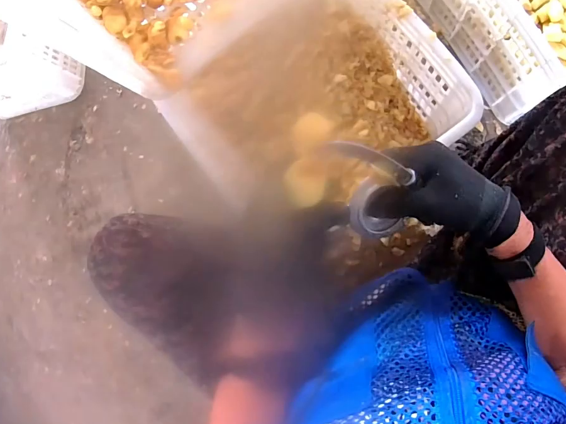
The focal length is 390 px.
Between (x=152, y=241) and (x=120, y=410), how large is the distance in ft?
2.26

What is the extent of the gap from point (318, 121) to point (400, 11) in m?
0.30

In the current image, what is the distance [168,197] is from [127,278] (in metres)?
0.46

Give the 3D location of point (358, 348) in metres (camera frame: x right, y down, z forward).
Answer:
(0.073, 0.127, 0.344)

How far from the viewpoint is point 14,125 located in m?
0.87

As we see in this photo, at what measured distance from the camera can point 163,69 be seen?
18.81 inches

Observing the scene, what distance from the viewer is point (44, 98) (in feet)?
2.64

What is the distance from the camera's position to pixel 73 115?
850 millimetres

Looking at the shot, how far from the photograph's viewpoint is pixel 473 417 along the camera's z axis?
0.691ft

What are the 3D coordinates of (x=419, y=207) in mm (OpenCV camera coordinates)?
(117, -5, 319)

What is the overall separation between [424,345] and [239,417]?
18.5 cm

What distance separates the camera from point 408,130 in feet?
2.12

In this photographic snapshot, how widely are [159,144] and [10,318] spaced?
669 mm

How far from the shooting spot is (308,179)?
0.30 metres

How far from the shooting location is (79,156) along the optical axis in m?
0.83

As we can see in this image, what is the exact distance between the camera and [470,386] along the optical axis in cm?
23.4

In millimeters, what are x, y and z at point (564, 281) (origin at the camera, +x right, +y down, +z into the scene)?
(253, 55, 274)
